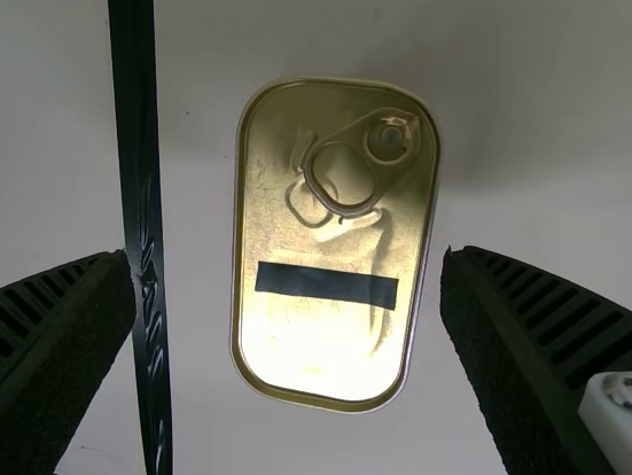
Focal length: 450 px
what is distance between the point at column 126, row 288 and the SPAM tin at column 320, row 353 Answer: They're about 62 mm apart.
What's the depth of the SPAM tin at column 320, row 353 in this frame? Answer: Close to 143 mm.
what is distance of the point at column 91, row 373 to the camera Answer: 93 mm, roughly.
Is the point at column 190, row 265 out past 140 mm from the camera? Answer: yes
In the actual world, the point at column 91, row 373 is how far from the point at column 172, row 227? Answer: Somewhere around 106 mm.
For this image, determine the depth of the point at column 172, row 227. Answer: The depth is 193 mm.
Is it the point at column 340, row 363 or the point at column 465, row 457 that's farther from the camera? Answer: The point at column 465, row 457 is the more distant one.
